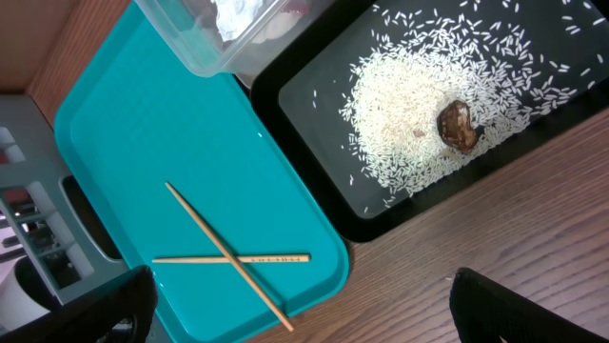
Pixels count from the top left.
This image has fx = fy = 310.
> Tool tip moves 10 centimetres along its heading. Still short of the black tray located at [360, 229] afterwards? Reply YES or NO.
YES
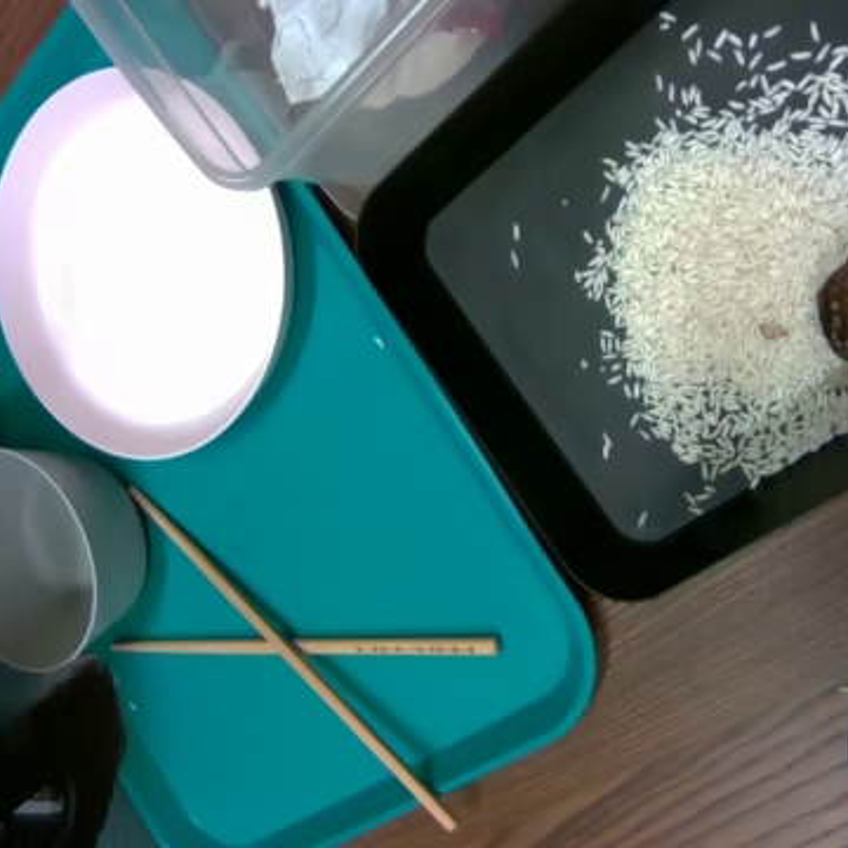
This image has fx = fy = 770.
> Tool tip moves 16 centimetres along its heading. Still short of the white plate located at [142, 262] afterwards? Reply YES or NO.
YES
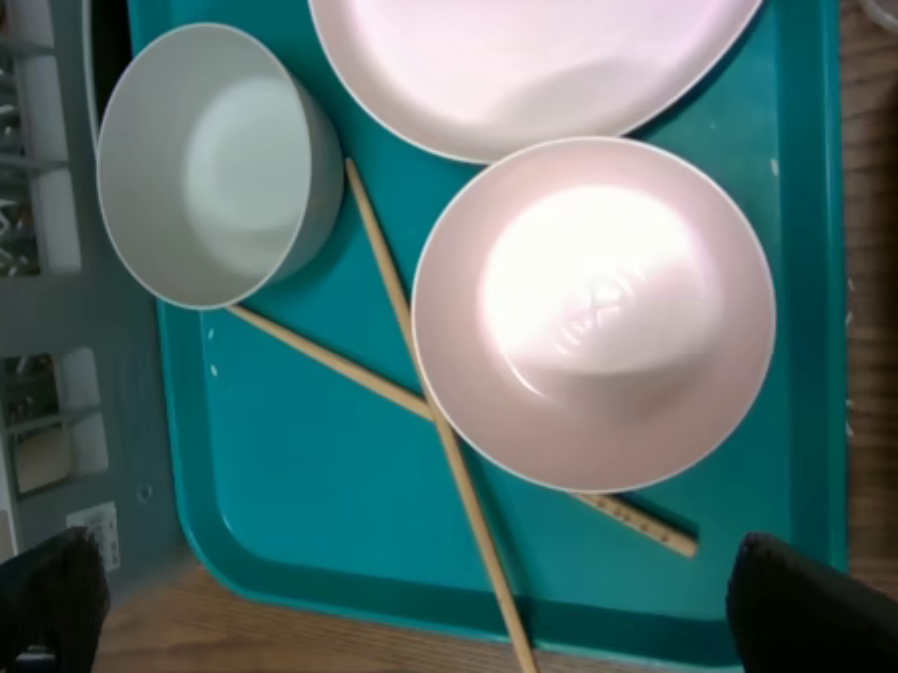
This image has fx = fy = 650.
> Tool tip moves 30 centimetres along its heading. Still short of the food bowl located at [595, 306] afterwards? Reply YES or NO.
NO
